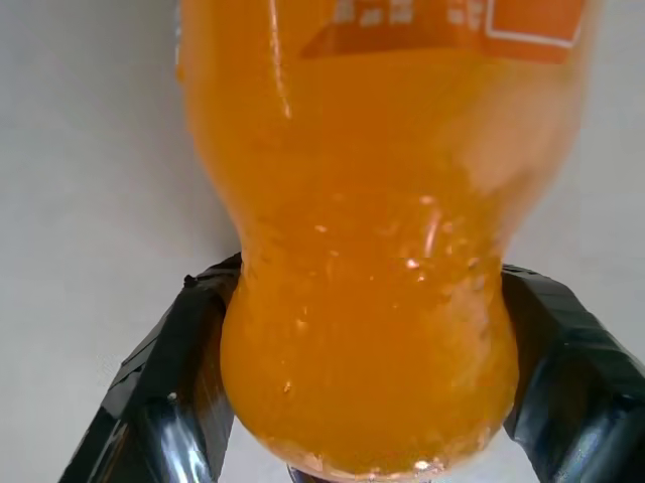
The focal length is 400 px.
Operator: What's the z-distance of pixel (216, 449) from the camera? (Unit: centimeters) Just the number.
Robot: 6.6
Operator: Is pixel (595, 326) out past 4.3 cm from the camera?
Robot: Yep
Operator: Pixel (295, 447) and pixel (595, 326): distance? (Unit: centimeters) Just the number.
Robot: 5.2
